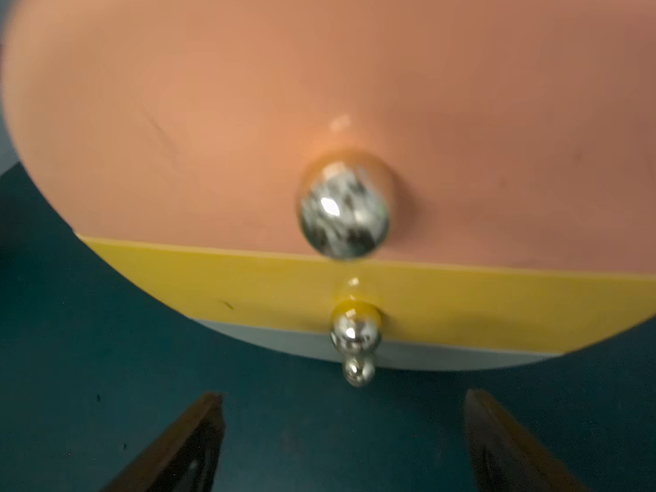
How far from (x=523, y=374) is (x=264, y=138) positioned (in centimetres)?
27.4

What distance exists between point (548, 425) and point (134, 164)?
0.30 meters

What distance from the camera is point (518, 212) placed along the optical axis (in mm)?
69

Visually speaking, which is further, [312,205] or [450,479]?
[450,479]

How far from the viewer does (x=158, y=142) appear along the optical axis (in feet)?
0.22

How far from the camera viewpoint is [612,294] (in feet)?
0.31

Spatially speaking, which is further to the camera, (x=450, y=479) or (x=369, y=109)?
(x=450, y=479)

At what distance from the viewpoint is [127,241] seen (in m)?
0.10

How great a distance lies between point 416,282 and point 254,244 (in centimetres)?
5.4

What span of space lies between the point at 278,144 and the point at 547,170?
0.06m

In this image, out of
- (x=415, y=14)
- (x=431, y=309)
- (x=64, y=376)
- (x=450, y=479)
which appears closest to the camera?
(x=415, y=14)

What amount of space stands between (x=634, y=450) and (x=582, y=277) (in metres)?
0.23

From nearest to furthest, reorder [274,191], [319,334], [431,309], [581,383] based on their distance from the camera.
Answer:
[274,191], [431,309], [319,334], [581,383]

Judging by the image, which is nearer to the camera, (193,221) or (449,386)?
(193,221)

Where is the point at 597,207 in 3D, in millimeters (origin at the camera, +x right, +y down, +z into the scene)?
(60, -8, 66)

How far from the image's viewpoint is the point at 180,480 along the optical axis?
0.07 meters

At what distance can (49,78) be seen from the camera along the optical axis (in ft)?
0.21

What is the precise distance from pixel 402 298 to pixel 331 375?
166 millimetres

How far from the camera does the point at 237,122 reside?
0.06 metres

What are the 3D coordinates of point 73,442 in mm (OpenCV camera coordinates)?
(-204, 147, 241)

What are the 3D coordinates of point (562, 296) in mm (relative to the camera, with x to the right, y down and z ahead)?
(79, 16, 99)

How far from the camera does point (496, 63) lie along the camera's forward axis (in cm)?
4.9

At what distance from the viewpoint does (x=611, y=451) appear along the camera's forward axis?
21.0 cm
